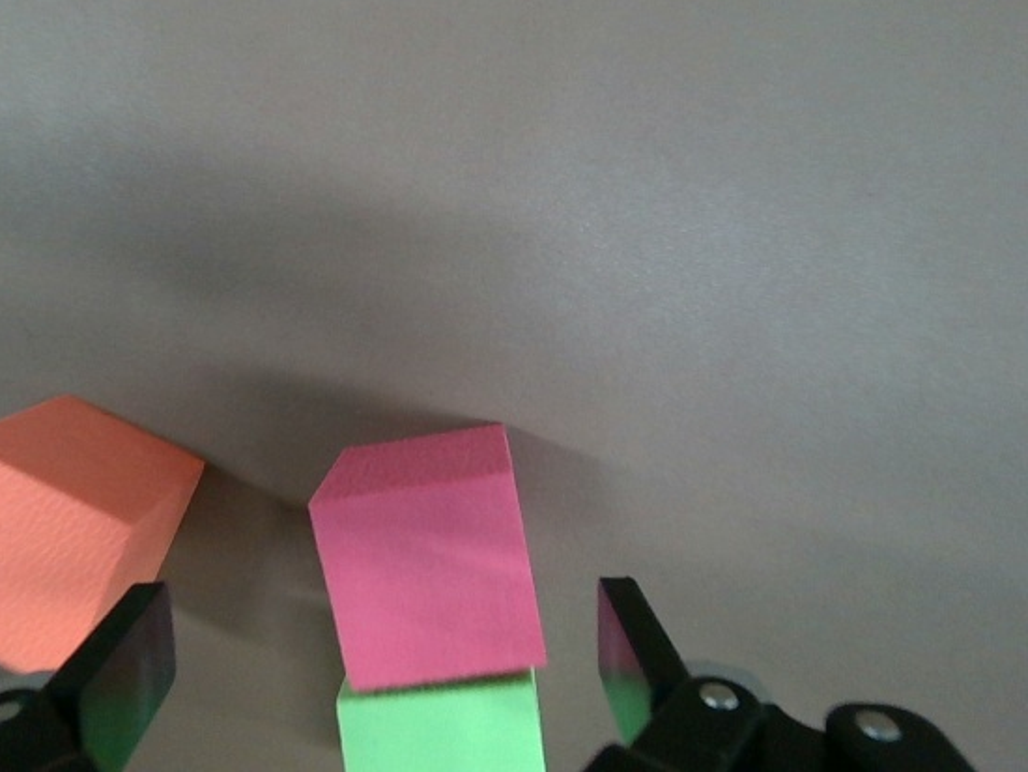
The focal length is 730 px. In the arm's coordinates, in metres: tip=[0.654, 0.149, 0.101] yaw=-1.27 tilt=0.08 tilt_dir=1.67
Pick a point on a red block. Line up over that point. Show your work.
Red block: at (427, 554)
Going straight down, the gripper lands at: (406, 523)
Offset right in the image ≈ 0.006 m
Offset up in the image ≈ -0.009 m
Image right, in the arm's axes = (cos(yaw), sin(yaw)) = (cos(-1.27), sin(-1.27)) = (0.296, -0.955)
Image up, in the arm's axes = (-sin(yaw), cos(yaw)) = (0.955, 0.296)
Move = offset right · image right + offset up · image up = 0.006 · (0.296, -0.955) + (-0.009) · (0.955, 0.296) = (-0.007, -0.008) m
New position = tip + move = (0.654, 0.149) + (-0.007, -0.008) = (0.647, 0.141) m
Length of the move = √((-0.007)² + (-0.008)²) = 0.011 m
Lined up to begin with (within 0.02 m)? 0.011 < 0.02, so yes
